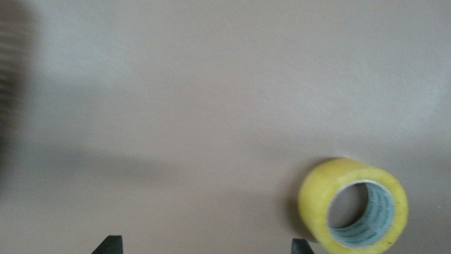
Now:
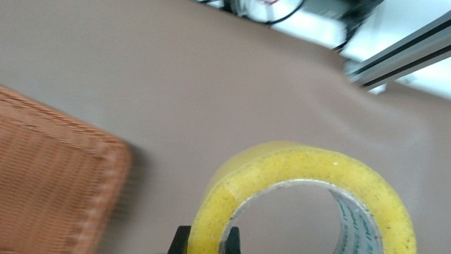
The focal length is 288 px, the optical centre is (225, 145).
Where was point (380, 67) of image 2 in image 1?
out of view
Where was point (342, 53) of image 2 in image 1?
out of view
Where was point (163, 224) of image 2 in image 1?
[67, 107]
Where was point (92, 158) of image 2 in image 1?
out of view
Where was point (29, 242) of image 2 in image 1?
out of view
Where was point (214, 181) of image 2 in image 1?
moved
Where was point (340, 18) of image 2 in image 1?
out of view
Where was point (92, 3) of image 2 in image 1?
out of view
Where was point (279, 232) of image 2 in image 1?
[239, 114]
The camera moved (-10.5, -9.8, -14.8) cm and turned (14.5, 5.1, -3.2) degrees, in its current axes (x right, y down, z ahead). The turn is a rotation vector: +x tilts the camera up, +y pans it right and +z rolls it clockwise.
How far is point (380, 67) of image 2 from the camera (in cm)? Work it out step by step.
Match in image 1: out of view, so can't triangulate
Depth by eye ≈ 42.9 cm
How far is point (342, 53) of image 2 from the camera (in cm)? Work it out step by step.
Match in image 1: out of view, so can't triangulate
Depth by eye ≈ 52.0 cm
